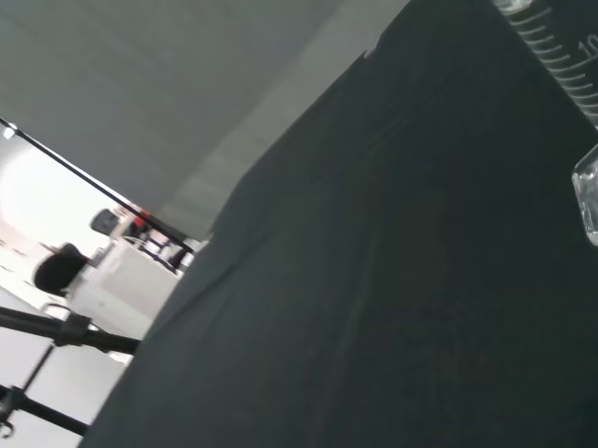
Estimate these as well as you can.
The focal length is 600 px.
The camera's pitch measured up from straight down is 75 degrees.
